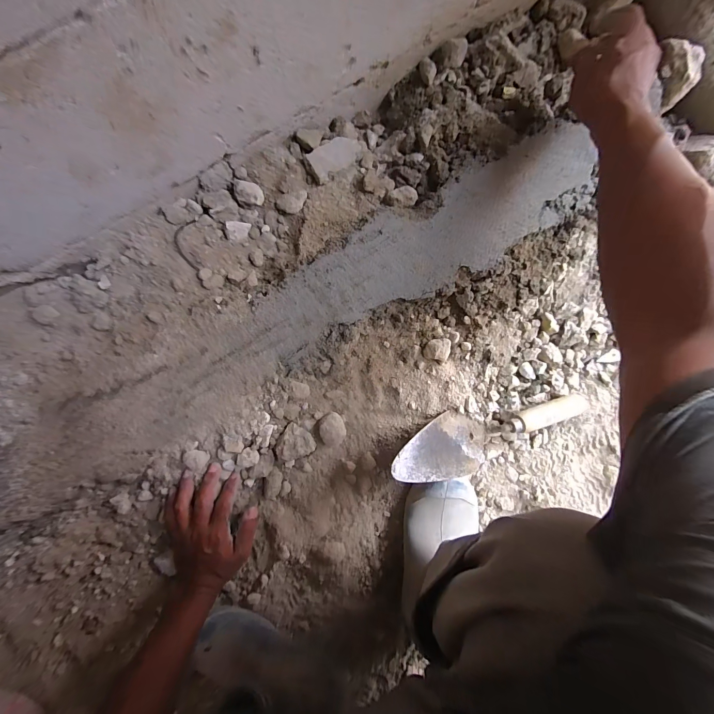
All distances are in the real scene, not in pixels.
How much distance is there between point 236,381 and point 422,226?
12.22 inches

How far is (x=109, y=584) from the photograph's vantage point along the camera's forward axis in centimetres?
46.8

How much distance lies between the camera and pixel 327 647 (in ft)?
1.716

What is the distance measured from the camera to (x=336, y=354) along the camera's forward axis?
44.3 centimetres

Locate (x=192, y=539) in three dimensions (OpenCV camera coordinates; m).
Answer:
(-0.211, 0.234, 0.426)

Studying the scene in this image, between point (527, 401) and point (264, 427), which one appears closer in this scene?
point (264, 427)

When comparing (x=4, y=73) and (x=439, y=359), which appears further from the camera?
(x=439, y=359)

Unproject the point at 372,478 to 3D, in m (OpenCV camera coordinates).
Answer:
(0.023, 0.180, 0.493)

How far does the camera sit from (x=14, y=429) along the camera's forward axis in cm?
40.0

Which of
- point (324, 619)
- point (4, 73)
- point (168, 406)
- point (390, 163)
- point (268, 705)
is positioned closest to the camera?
point (4, 73)

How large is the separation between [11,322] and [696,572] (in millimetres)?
619

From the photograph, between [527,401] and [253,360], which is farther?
[527,401]

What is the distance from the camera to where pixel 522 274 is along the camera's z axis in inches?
18.75

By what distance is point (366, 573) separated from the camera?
510 mm

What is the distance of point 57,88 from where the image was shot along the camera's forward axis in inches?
8.07

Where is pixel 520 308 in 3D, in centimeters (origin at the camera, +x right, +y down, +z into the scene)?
(23.6, -7.0, 48.1)

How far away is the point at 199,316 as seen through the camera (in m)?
0.410

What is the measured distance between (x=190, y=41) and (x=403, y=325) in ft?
1.125

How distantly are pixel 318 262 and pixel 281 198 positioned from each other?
94mm

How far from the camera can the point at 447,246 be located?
43.9cm

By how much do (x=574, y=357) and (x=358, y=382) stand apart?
351mm

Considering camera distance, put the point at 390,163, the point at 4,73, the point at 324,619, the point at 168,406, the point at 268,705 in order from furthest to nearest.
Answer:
the point at 324,619 > the point at 390,163 > the point at 168,406 > the point at 268,705 > the point at 4,73

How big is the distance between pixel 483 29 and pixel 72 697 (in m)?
1.086
